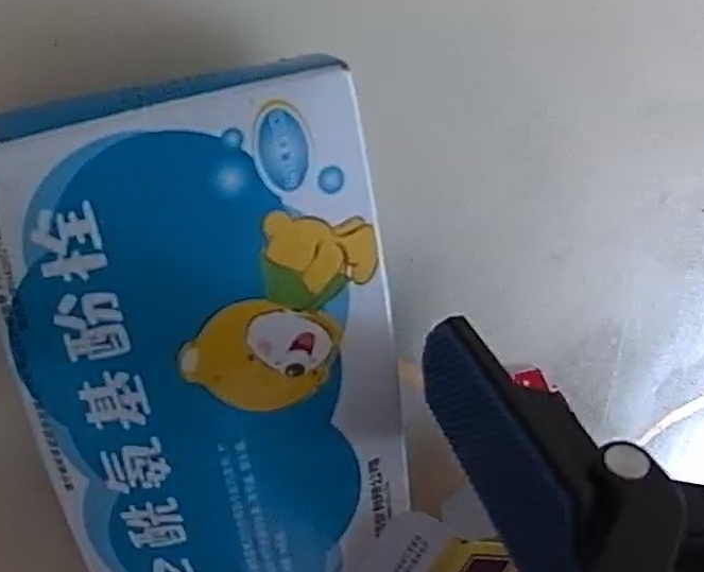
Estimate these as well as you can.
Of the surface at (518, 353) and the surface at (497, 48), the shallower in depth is the surface at (497, 48).
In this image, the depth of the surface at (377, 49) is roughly eleven centimetres.
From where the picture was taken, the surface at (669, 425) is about seventeen centimetres away.
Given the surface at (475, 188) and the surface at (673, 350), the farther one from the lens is the surface at (673, 350).
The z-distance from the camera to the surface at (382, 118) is twelve centimetres.
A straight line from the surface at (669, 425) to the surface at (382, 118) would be thirteen centimetres long.
